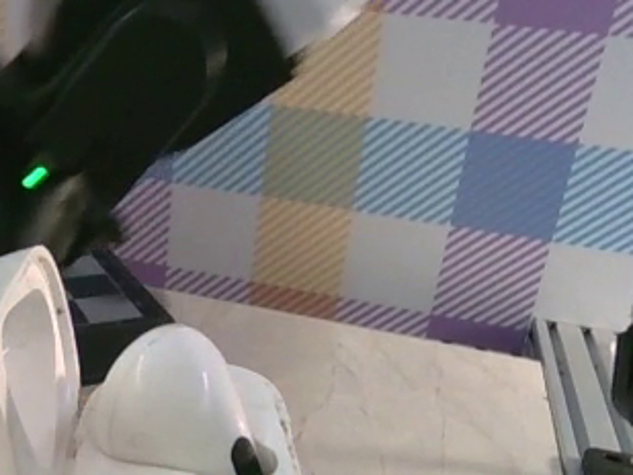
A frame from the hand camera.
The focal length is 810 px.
What is the Euclidean distance between the point at (390,29) and the point at (259,250)? (in mm) 234 mm
Quick one: the point at (13,279) nearer the lens than the point at (218,27)? Reply YES or NO. YES
If you stretched a string from the point at (13,279) straight to the point at (218,27), how long would it be? (in mm) 162 mm
So how far is the point at (95,187) from the point at (355,285)? (in mm) 583 mm
Farther one, the point at (95,187) or the point at (390,29)? the point at (390,29)
Are the camera and the point at (9,33) separated by more than 1400 mm? Reply YES or NO. NO
